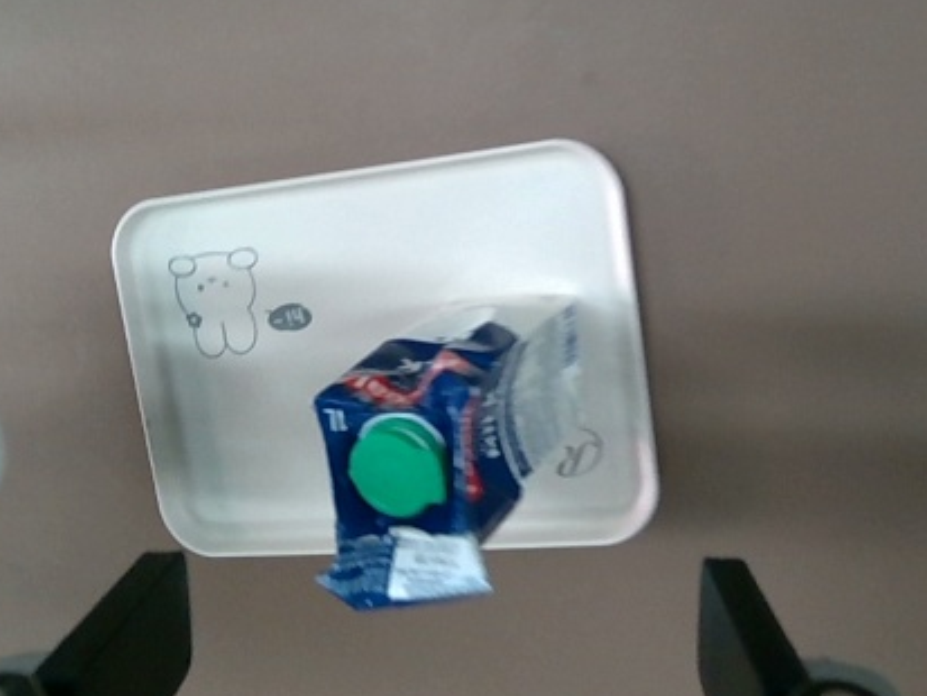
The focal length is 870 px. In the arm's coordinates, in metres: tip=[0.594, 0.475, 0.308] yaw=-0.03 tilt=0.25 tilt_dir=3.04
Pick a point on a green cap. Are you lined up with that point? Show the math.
Green cap: pixel (398, 468)
Spot straight below the gripper: (627, 318)
Error right in the picture ≈ -0.056 m
Error up in the picture ≈ -0.022 m
Picture right, in the arm's axes = (cos(yaw), sin(yaw)) = (cos(-0.03), sin(-0.03)) = (1.000, -0.030)
Picture up, in the arm's axes = (-sin(yaw), cos(yaw)) = (0.030, 1.000)
Move = error right · picture right + error up · picture up = -0.056 · (1.000, -0.030) + (-0.022) · (0.030, 1.000) = (-0.057, -0.020) m
Goal = tip + move = (0.594, 0.475) + (-0.057, -0.020) = (0.537, 0.455) m
Length of the move = √((-0.057)² + (-0.020)²) = 0.060 m
Lined up (within 0.02 m)? 0.060 ≥ 0.02, so no
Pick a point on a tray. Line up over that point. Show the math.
Tray: pixel (259, 292)
Spot straight below the gripper: (627, 318)
Error right in the picture ≈ -0.218 m
Error up in the picture ≈ 0.008 m
Picture right, in the arm's axes = (cos(yaw), sin(yaw)) = (cos(-0.03), sin(-0.03)) = (1.000, -0.030)
Picture up, in the arm's axes = (-sin(yaw), cos(yaw)) = (0.030, 1.000)
Move = error right · picture right + error up · picture up = -0.218 · (1.000, -0.030) + 0.008 · (0.030, 1.000) = (-0.218, 0.015) m
Goal = tip + move = (0.594, 0.475) + (-0.218, 0.015) = (0.376, 0.490) m
Length of the move = √((-0.218)² + 0.015²) = 0.219 m
Lined up to begin with (within 0.02 m)? 0.219 ≥ 0.02, so no
